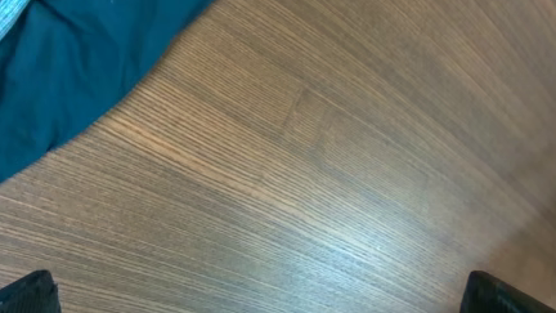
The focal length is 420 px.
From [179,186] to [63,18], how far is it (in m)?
0.12

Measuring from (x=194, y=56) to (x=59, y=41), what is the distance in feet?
0.28

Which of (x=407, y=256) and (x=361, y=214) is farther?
(x=407, y=256)

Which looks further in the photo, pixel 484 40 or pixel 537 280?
pixel 537 280

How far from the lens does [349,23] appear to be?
343mm

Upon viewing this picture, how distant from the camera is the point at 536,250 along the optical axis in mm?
521

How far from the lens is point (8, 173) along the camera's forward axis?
0.22m

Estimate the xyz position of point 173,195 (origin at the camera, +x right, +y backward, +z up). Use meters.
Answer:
(-0.069, -0.275, -0.025)

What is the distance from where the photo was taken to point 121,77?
9.27 inches

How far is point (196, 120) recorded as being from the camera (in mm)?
280

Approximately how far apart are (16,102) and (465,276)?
43.8cm

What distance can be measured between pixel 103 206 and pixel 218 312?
0.369ft

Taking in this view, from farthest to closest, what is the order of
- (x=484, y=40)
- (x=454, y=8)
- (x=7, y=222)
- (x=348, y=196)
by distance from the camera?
1. (x=484, y=40)
2. (x=454, y=8)
3. (x=348, y=196)
4. (x=7, y=222)

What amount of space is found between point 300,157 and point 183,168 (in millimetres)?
95

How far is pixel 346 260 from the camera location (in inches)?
14.16

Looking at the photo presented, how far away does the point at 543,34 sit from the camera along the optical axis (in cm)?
50.0

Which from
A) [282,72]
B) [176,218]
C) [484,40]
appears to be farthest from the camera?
[484,40]

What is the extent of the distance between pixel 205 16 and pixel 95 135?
0.11 meters

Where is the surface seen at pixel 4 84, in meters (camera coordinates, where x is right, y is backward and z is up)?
(-0.141, -0.208, 0.037)

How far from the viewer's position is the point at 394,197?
0.39 meters

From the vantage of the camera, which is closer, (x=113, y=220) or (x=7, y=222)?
(x=7, y=222)

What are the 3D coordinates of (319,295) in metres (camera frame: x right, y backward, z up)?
(0.034, -0.347, -0.114)

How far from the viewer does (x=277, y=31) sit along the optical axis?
1.011 ft
